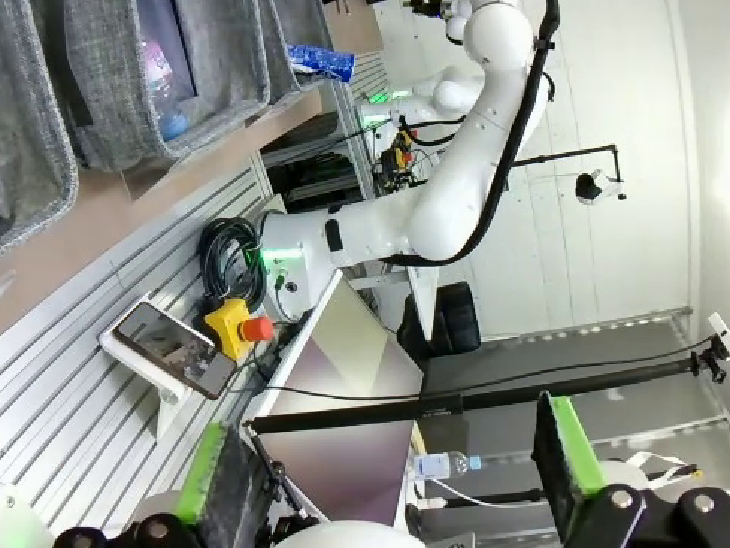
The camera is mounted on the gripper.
Input: What is the distance between the camera and the point at 184,69? Measure in cm.
Output: approximately 57.4 cm
Input: What is the distance between the camera and the point at 654,314? Measure in cm.
Output: approximately 392.1 cm
Input: What is the distance between the camera and the point at 179,402? Measure in cm.
Output: approximately 63.9 cm
Input: What is the distance between the camera and the point at 359,114? Measure in cm.
Output: approximately 200.1 cm
Input: What is the distance between the camera and the point at 220,303? Measure in cm.
Output: approximately 81.1 cm
Input: What is the distance between the camera and the point at 505,297? Measure in cm.
Output: approximately 408.9 cm
Input: I'd like to know the distance between the point at 505,297 and the point at 654,314. Measure in cm.
Output: approximately 126.7 cm
Input: please estimate depth for the point at 154,209
Measure in cm.
Output: approximately 51.4 cm
